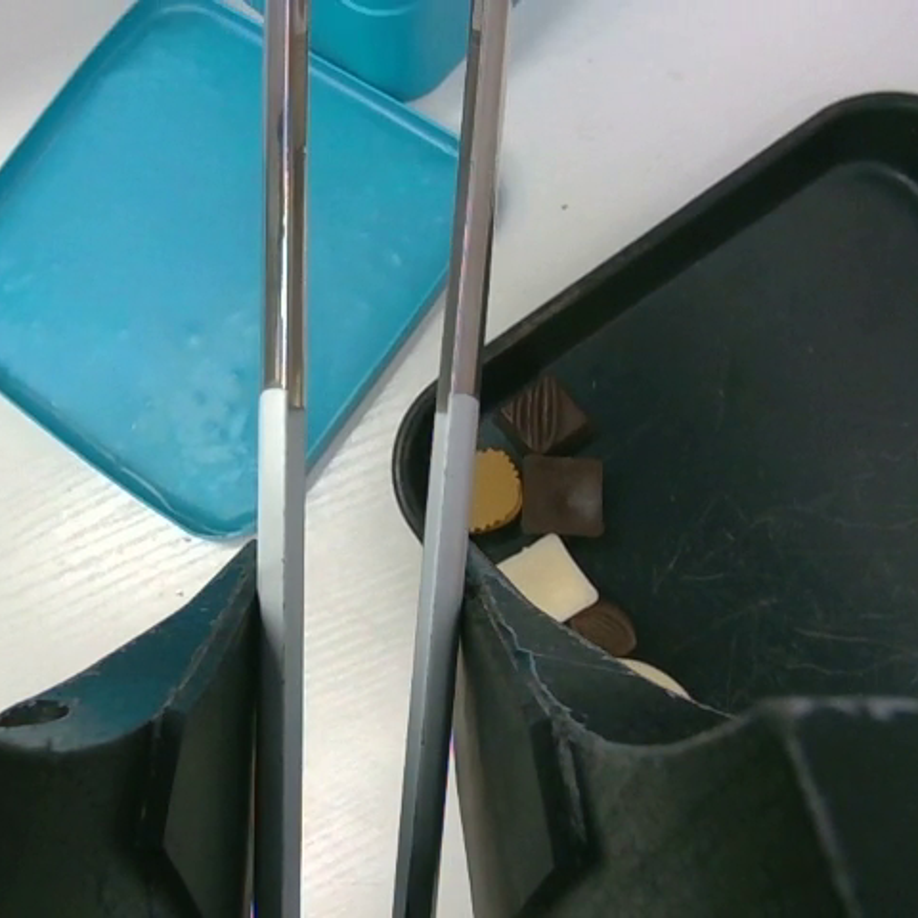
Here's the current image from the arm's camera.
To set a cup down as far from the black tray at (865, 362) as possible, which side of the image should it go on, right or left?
Left
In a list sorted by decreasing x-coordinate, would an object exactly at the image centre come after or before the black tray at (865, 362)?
After
